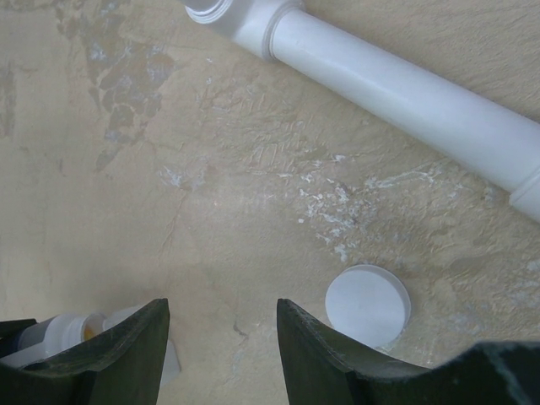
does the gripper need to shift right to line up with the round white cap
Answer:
Yes.
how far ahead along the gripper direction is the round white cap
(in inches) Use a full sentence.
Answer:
The round white cap lies ahead of the gripper tips, along the gripper axis, by 0.7 inches.
